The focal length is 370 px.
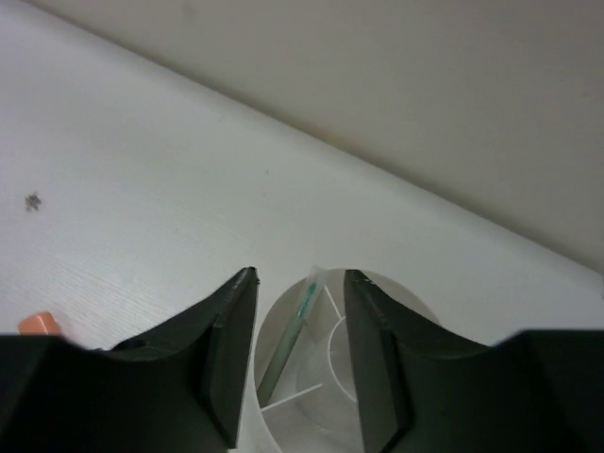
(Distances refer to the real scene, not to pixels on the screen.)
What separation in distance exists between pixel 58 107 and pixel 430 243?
1.507ft

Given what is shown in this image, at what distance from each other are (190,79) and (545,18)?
0.412m

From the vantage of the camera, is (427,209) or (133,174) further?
(427,209)

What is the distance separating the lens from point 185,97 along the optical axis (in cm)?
47.7

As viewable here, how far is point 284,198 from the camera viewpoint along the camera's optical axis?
42.0cm

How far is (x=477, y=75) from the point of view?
0.368 m

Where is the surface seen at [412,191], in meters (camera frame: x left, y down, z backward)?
(-0.144, -0.043, -0.469)

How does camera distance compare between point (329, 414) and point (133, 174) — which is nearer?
point (329, 414)

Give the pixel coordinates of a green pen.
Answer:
(293, 330)

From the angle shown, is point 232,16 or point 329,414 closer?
point 329,414

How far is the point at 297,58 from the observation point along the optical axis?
0.436 meters

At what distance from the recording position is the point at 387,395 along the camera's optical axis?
0.207 feet

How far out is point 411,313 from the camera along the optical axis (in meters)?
0.096

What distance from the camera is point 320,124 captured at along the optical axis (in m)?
0.497

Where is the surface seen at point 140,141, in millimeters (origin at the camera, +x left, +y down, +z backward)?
(181, -96, -423)

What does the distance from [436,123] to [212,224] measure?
27.7 centimetres

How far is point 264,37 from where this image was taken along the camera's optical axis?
1.420 feet

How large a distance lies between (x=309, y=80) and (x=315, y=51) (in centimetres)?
3.9
